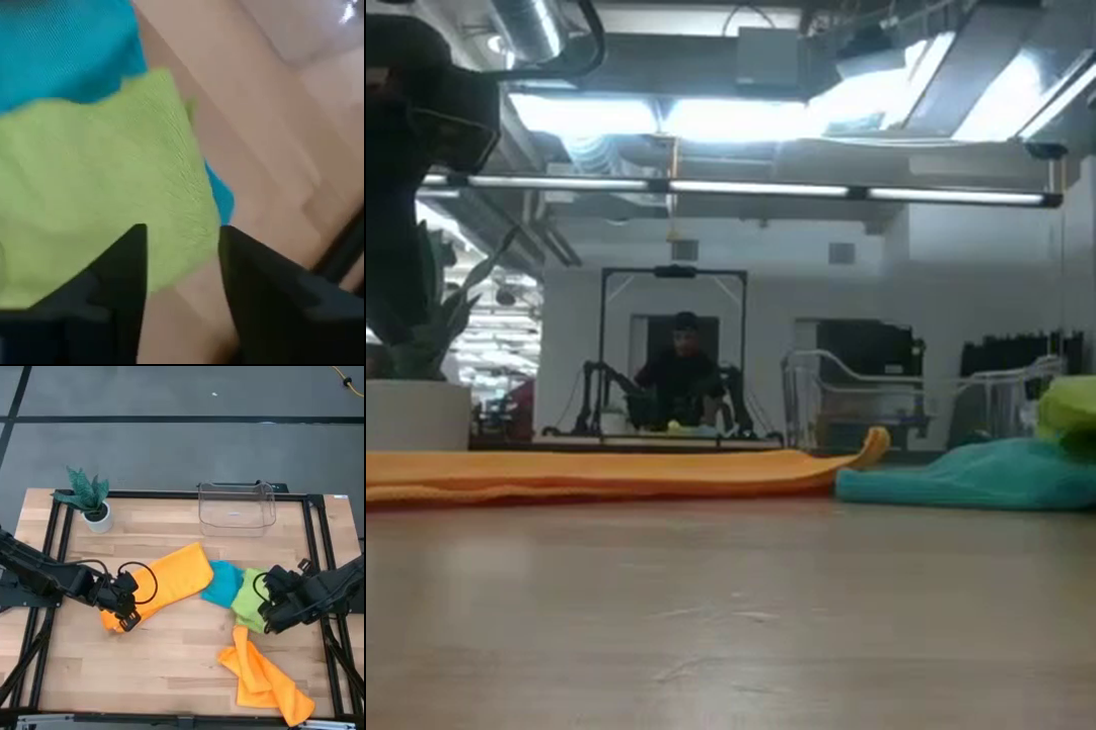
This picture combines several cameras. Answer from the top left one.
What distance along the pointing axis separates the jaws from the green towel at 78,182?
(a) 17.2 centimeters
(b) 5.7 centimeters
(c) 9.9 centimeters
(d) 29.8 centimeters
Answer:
(c)
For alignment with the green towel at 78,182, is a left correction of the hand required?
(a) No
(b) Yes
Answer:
(b)
